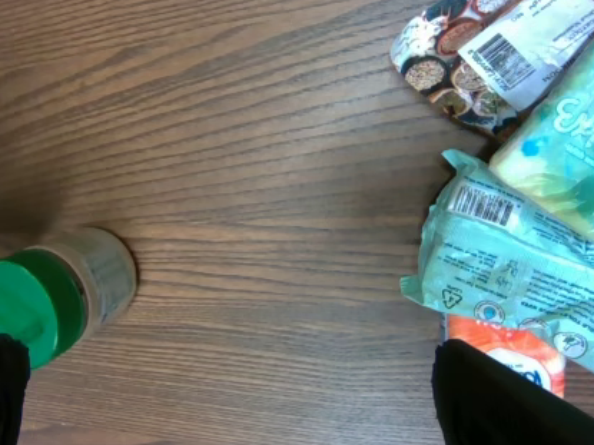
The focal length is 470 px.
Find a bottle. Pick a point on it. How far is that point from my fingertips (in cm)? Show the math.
Where the fingertips would meet: at (238, 361), depth ≈ 9.5 cm
Bottle: at (50, 292), depth ≈ 23.3 cm
Ahead = object depth − fingertip depth = 23.3 − 9.5 = 13.8 cm
Right of the fingertips ≈ -9.5 cm
Down from the fingertips ≈ 1.6 cm
Distance = √(ahead² + right² + down²) = √(13.8² + (-9.5)² + 1.6²) = 16.8 cm
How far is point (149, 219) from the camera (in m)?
0.32
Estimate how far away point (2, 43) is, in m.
0.34
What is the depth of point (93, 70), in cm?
31.5
